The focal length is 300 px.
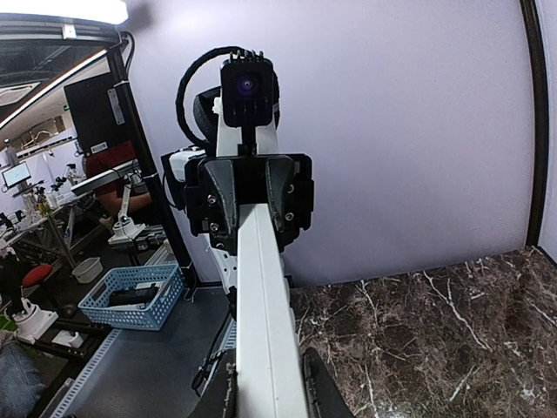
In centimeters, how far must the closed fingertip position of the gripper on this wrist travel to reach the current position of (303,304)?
62.6

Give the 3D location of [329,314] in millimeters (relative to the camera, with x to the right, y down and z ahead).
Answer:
(132, 235, 633)

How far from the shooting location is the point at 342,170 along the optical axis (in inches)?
25.83

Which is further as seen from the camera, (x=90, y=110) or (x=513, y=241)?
(x=90, y=110)

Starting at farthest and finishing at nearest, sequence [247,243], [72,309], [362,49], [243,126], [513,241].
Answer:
[72,309]
[513,241]
[362,49]
[243,126]
[247,243]

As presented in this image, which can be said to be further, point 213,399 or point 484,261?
point 484,261

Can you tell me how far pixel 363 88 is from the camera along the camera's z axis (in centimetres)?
57.8

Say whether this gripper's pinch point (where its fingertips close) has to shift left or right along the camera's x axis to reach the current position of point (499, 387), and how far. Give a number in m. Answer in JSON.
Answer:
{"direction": "right", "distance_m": 0.380}

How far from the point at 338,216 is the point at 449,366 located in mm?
418

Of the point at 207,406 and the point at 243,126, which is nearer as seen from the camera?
the point at 207,406

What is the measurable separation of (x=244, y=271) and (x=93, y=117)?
2.783 ft

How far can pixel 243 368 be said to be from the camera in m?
0.078

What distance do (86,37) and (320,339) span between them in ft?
2.625

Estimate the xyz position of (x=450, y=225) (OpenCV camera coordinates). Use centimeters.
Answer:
(45.3, 3.8, 65.8)

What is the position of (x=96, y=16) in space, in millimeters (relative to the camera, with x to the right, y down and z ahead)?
(-353, -392, 444)

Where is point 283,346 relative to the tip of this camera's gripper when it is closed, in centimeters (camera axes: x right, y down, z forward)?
(0.4, -1.1, -0.9)

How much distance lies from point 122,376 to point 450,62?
1.029 m

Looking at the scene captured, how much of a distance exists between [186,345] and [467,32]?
968mm

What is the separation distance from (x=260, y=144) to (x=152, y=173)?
57.9cm

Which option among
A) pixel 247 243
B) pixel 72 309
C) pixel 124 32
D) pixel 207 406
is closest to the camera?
pixel 207 406

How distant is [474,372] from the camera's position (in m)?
0.380

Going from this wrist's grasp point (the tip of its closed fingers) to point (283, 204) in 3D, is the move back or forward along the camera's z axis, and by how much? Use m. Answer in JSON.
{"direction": "forward", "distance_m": 0.084}

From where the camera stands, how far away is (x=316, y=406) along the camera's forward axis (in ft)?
0.206

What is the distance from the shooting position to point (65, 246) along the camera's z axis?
286.8 cm

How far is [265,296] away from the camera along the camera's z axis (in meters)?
0.106

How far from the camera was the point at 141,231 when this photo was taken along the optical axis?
4.379ft

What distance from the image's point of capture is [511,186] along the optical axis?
59.6cm
